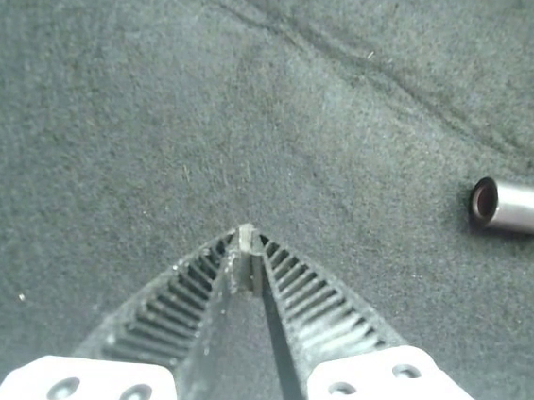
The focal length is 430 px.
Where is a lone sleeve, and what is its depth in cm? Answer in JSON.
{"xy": [529, 208], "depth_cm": 14.4}
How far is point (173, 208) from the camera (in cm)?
14.2
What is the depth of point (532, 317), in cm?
15.4
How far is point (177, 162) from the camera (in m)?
0.144
